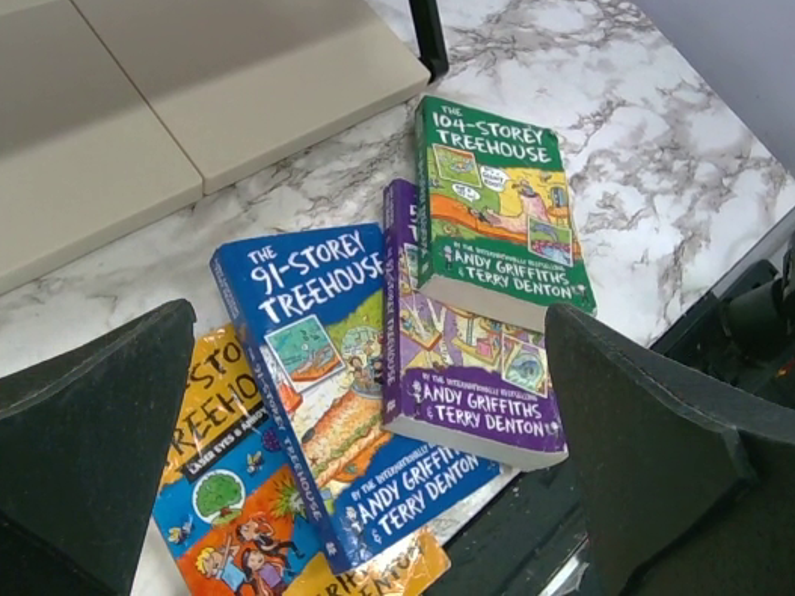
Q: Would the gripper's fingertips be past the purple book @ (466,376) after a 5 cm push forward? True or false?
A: false
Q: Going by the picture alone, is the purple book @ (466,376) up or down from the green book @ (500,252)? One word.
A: down
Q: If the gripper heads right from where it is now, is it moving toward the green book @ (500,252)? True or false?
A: true
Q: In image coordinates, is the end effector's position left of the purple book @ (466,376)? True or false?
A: true
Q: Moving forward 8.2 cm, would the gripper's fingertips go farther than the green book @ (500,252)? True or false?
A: false
